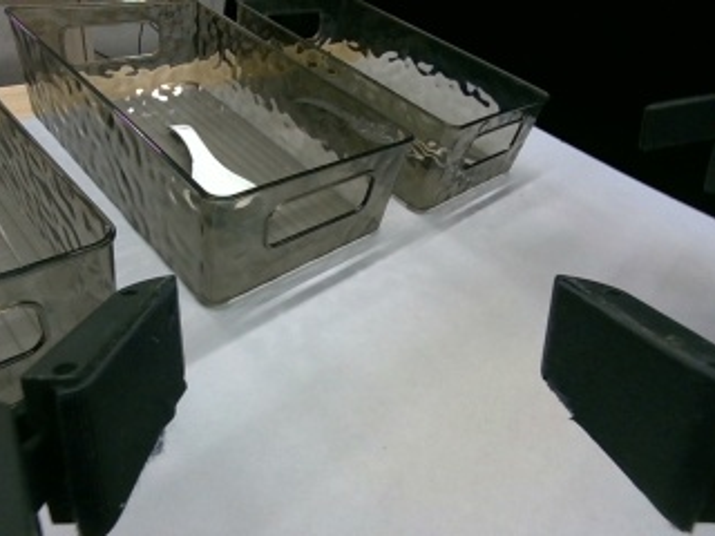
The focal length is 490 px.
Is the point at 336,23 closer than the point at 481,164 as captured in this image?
No

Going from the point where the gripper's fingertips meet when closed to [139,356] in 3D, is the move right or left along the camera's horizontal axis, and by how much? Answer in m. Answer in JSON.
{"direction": "left", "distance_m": 0.035}

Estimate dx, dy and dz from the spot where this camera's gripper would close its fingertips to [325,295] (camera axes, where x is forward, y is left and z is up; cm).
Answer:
(18.4, 2.2, -1.0)

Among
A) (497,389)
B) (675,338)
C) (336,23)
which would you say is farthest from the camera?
(336,23)

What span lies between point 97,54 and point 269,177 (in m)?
0.18

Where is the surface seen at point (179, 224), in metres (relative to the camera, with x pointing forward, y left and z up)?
(0.249, 0.093, 0.023)

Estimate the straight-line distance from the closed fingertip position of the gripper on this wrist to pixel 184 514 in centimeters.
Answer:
13.9

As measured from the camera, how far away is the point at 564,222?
0.44 metres

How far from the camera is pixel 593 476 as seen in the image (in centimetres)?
25.3

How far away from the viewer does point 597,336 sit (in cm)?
7.8

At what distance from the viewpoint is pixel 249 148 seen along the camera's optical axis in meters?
0.40

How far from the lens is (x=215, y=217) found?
22.6cm

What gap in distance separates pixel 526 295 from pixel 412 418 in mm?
144

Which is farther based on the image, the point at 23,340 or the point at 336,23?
the point at 336,23

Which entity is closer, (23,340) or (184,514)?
(184,514)

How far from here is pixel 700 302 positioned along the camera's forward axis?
1.299 ft

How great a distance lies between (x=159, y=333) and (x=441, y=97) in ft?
1.58

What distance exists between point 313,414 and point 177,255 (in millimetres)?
115

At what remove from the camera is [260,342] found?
260 mm

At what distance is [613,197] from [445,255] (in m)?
0.25

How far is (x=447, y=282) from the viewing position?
13.26 inches

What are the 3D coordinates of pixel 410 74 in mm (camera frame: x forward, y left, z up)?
(522, -55, 207)

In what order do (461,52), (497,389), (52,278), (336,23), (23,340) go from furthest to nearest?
(336,23) > (461,52) > (497,389) > (23,340) > (52,278)

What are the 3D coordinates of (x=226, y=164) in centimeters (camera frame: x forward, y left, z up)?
(37.3, 10.2, 8.1)

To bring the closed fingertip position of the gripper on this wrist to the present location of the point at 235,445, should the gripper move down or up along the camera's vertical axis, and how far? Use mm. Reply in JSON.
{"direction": "down", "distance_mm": 73}

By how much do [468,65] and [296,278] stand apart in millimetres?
304

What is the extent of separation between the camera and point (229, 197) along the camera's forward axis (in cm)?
22.2
